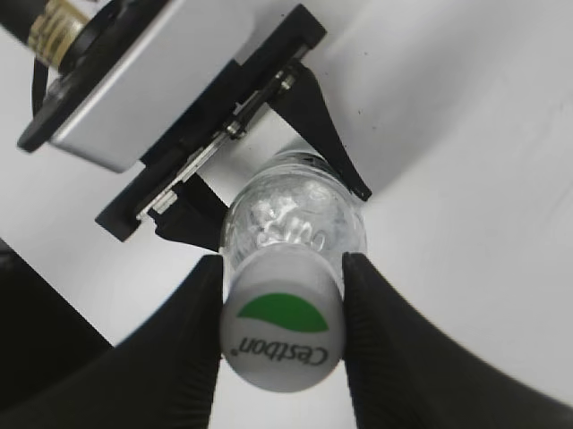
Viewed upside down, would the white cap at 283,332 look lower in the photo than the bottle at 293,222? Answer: No
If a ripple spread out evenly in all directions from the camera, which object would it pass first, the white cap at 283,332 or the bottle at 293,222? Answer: The white cap
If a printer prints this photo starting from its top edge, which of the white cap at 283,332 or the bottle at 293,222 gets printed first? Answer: The bottle
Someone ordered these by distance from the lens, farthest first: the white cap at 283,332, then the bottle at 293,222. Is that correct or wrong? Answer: Wrong
